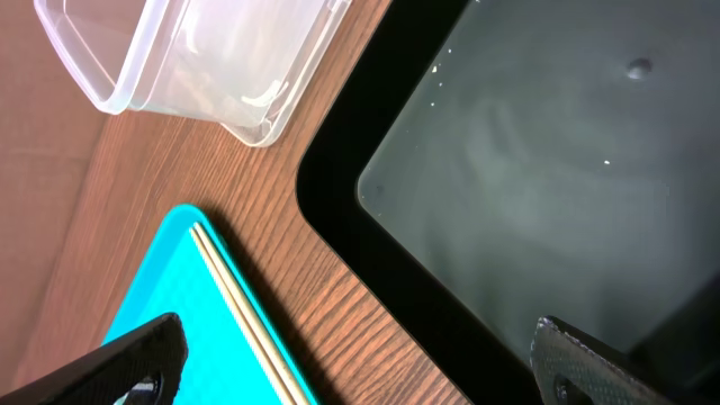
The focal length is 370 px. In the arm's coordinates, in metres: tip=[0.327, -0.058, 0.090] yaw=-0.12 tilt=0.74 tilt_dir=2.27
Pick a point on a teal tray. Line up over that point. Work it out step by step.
Teal tray: at (173, 287)
Going straight down, the gripper lands at: (471, 282)
Error right in the picture ≈ -0.268 m
Error up in the picture ≈ -0.032 m
Picture right, in the arm's axes = (cos(yaw), sin(yaw)) = (cos(-0.12), sin(-0.12)) = (0.993, -0.120)
Picture up, in the arm's axes = (-sin(yaw), cos(yaw)) = (0.120, 0.993)
Move = error right × picture right + error up × picture up = -0.268 × (0.993, -0.120) + (-0.032) × (0.120, 0.993) = (-0.270, 0.000) m
Goal = tip + move = (0.327, -0.058) + (-0.270, 0.000) = (0.057, -0.058) m
Distance to move = √((-0.270)² + 0.000²) = 0.270 m
Lined up already (within 0.02 m)? 0.270 ≥ 0.02, so no
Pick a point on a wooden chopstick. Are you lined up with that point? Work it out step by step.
Wooden chopstick: at (263, 359)
Going straight down, the gripper lands at: (471, 282)
Error right in the picture ≈ -0.137 m
Error up in the picture ≈ -0.064 m
Picture right, in the arm's axes = (cos(yaw), sin(yaw)) = (cos(-0.12), sin(-0.12)) = (0.993, -0.120)
Picture up, in the arm's axes = (-sin(yaw), cos(yaw)) = (0.120, 0.993)
Move = error right × picture right + error up × picture up = -0.137 × (0.993, -0.120) + (-0.064) × (0.120, 0.993) = (-0.144, -0.047) m
Goal = tip + move = (0.327, -0.058) + (-0.144, -0.047) = (0.183, -0.105) m
Distance to move = √((-0.144)² + (-0.047)²) = 0.151 m
Lined up (within 0.02 m)? 0.151 ≥ 0.02, so no
